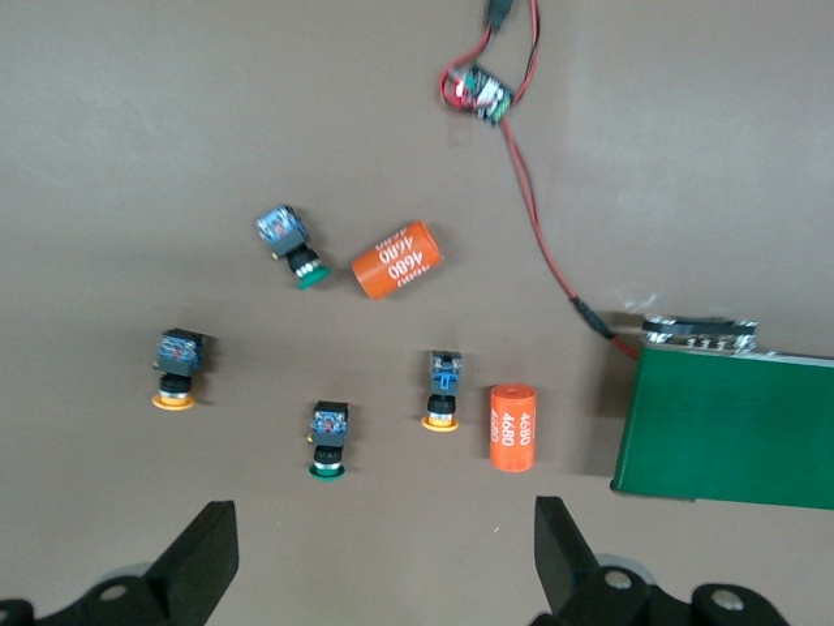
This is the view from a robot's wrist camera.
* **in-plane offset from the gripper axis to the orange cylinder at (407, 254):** 0.3 cm to the left / 9.4 cm up
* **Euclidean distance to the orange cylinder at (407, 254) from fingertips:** 32.7 cm
